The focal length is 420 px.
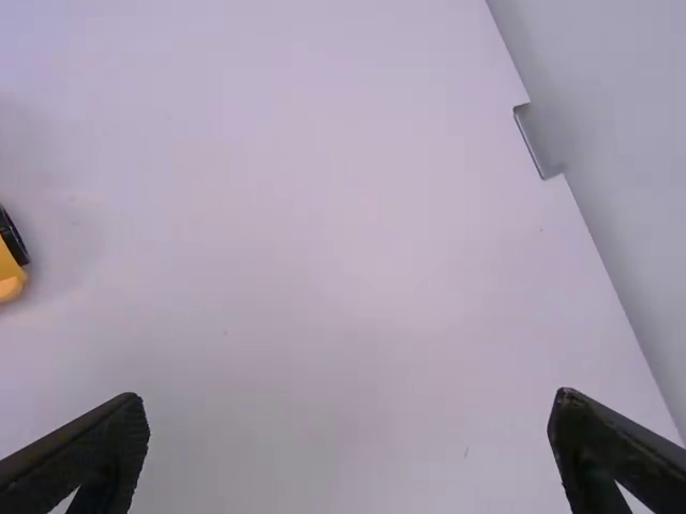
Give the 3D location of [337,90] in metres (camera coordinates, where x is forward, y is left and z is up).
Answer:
(0.265, 0.005, 0.108)

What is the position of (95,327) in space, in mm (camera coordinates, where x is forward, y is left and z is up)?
(180, 107, -28)

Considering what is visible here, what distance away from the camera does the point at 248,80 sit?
0.780 ft

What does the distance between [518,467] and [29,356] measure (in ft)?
0.90

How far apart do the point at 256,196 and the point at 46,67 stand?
11.1 cm

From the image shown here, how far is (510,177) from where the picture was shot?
32.3 cm

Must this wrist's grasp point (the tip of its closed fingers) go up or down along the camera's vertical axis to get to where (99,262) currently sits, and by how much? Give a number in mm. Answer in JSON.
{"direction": "up", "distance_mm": 34}

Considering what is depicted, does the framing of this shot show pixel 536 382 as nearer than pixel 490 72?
Yes

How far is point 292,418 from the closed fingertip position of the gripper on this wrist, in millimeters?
125

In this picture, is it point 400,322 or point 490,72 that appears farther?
point 490,72

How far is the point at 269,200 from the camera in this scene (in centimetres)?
22.8

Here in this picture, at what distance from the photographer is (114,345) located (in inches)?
7.14

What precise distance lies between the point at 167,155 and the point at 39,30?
3.09 inches

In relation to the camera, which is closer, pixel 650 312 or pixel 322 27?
pixel 322 27

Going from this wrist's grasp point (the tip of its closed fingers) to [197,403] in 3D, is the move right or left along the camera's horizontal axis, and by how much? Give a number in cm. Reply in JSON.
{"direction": "left", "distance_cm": 6.8}

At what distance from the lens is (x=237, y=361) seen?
20.3 cm

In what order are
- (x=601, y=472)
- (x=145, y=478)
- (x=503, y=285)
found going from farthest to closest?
1. (x=503, y=285)
2. (x=145, y=478)
3. (x=601, y=472)

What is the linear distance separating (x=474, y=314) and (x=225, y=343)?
16.1 cm

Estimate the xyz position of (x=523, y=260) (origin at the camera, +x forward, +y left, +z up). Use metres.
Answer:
(0.310, -0.132, 0.001)

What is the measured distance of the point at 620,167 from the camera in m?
0.34

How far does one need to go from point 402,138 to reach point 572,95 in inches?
7.04

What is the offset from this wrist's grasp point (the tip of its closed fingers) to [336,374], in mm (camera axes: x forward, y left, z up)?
(130, 5, -25)

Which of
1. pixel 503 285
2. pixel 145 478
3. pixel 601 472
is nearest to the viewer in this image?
pixel 601 472

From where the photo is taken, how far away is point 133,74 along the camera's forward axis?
209 mm

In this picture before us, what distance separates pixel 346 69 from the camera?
27.2 cm

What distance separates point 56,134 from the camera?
0.19 meters

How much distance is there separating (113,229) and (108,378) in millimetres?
66
